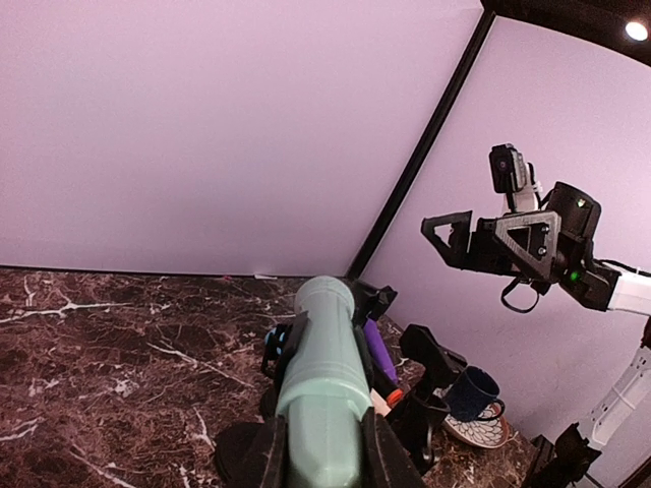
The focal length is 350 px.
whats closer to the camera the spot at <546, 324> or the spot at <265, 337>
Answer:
spot at <265, 337>
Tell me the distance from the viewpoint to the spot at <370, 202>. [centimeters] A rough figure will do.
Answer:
96
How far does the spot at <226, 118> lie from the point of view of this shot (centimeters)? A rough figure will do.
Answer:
57
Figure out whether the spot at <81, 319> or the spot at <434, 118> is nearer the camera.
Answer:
spot at <81, 319>
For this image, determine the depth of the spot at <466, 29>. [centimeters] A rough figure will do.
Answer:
81
